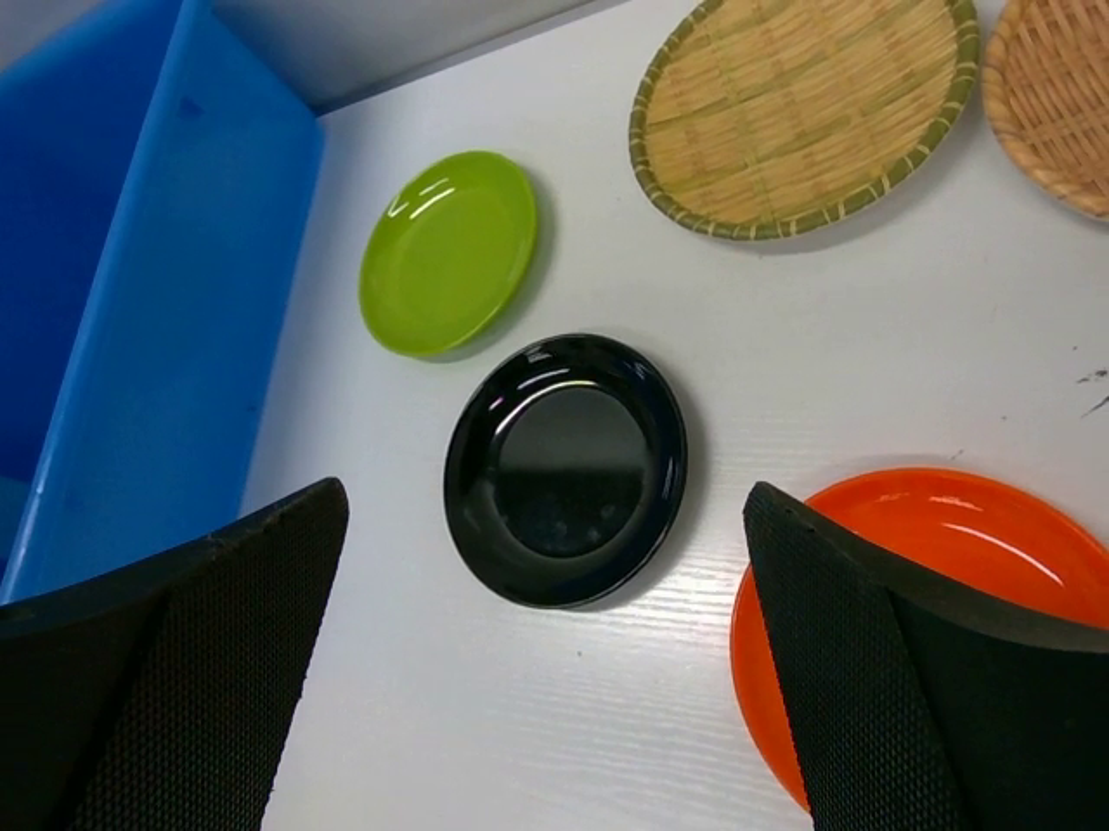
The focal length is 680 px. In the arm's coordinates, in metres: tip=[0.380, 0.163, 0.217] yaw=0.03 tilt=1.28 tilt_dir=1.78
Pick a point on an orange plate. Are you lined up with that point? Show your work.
Orange plate: pixel (976, 528)
Where the gripper would land if lowered straight down: (783, 584)
Offset right in the picture ≈ 0.082 m
Offset up in the picture ≈ 0.017 m
Picture right, in the arm's axes = (cos(yaw), sin(yaw)) = (cos(0.03), sin(0.03)) = (1.000, 0.030)
Picture up, in the arm's axes = (-sin(yaw), cos(yaw)) = (-0.030, 1.000)
Move = offset right × picture right + offset up × picture up = 0.082 × (1.000, 0.030) + 0.017 × (-0.030, 1.000) = (0.081, 0.019) m
Target = tip + move = (0.380, 0.163) + (0.081, 0.019) = (0.461, 0.182) m
Length of the move = √(0.081² + 0.019²) = 0.083 m
Lined up (within 0.02 m)? 0.083 ≥ 0.02, so no
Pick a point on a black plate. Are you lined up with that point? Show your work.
Black plate: pixel (564, 483)
Where the gripper would land if lowered straight down: (783, 584)
Offset right in the picture ≈ -0.109 m
Offset up in the picture ≈ 0.059 m
Picture right, in the arm's axes = (cos(yaw), sin(yaw)) = (cos(0.03), sin(0.03)) = (1.000, 0.030)
Picture up, in the arm's axes = (-sin(yaw), cos(yaw)) = (-0.030, 1.000)
Move = offset right × picture right + offset up × picture up = -0.109 × (1.000, 0.030) + 0.059 × (-0.030, 1.000) = (-0.111, 0.056) m
Target = tip + move = (0.380, 0.163) + (-0.111, 0.056) = (0.269, 0.219) m
Length of the move = √((-0.111)² + 0.056²) = 0.124 m
Lined up (within 0.02 m)? 0.124 ≥ 0.02, so no
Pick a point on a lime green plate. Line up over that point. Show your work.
Lime green plate: pixel (453, 243)
Where the gripper would land if lowered straight down: (783, 584)
Offset right in the picture ≈ -0.195 m
Offset up in the picture ≈ 0.239 m
Picture right, in the arm's axes = (cos(yaw), sin(yaw)) = (cos(0.03), sin(0.03)) = (1.000, 0.030)
Picture up, in the arm's axes = (-sin(yaw), cos(yaw)) = (-0.030, 1.000)
Move = offset right × picture right + offset up × picture up = -0.195 × (1.000, 0.030) + 0.239 × (-0.030, 1.000) = (-0.202, 0.233) m
Target = tip + move = (0.380, 0.163) + (-0.202, 0.233) = (0.178, 0.396) m
Length of the move = √((-0.202)² + 0.233²) = 0.308 m
Lined up to begin with (within 0.02 m)? 0.308 ≥ 0.02, so no
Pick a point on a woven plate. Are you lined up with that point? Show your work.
Woven plate: pixel (784, 113)
Where the gripper would land if lowered straight down: (783, 584)
Offset right in the picture ≈ 0.031 m
Offset up in the picture ≈ 0.246 m
Picture right, in the arm's axes = (cos(yaw), sin(yaw)) = (cos(0.03), sin(0.03)) = (1.000, 0.030)
Picture up, in the arm's axes = (-sin(yaw), cos(yaw)) = (-0.030, 1.000)
Move = offset right × picture right + offset up × picture up = 0.031 × (1.000, 0.030) + 0.246 × (-0.030, 1.000) = (0.024, 0.247) m
Target = tip + move = (0.380, 0.163) + (0.024, 0.247) = (0.404, 0.410) m
Length of the move = √(0.024² + 0.247²) = 0.248 m
Lined up (within 0.02 m)? 0.248 ≥ 0.02, so no
